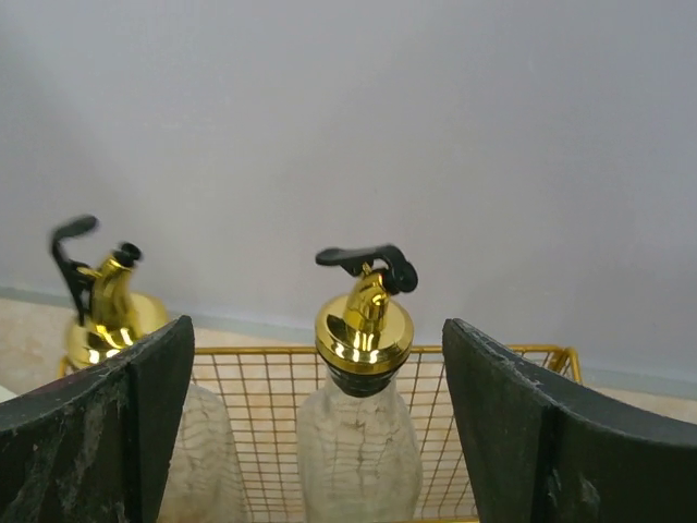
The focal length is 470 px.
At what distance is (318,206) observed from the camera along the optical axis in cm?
46.6

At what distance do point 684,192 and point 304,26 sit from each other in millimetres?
342

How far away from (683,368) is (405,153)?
40.1 centimetres

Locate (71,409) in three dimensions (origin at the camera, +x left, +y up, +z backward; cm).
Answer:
(4.7, -2.5, -7.7)

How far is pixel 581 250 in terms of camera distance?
455 mm

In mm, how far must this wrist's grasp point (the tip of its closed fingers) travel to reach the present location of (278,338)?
424

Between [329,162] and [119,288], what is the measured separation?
30.5cm

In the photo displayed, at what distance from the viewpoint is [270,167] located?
0.445 metres

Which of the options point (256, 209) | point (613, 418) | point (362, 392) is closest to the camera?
point (613, 418)

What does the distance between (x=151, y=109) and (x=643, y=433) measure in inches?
17.76

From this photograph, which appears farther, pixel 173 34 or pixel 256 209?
pixel 256 209

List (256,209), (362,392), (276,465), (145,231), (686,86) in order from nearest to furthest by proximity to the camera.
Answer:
(362,392)
(686,86)
(276,465)
(256,209)
(145,231)

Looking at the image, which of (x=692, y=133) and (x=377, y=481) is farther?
(x=692, y=133)

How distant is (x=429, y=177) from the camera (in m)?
0.428

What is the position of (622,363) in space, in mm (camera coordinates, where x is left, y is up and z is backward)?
(-308, -115, -538)

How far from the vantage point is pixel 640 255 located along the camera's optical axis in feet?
1.472

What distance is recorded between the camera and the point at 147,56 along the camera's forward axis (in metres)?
0.393

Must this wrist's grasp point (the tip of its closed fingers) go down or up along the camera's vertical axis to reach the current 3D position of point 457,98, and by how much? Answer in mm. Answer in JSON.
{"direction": "up", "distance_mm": 152}

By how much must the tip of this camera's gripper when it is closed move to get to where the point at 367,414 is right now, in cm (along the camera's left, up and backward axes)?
(-1.8, -4.2, -4.7)

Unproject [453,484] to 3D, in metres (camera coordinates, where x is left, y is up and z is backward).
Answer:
(-0.093, -0.199, -0.421)

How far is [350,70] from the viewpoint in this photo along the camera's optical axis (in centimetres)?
37.9

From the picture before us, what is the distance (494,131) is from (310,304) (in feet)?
0.912

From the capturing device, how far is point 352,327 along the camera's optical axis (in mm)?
161

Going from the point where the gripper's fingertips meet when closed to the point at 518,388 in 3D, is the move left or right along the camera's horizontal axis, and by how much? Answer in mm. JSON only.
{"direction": "right", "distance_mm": 43}

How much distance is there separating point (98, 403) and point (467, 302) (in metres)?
0.466

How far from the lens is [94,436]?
8.3 cm
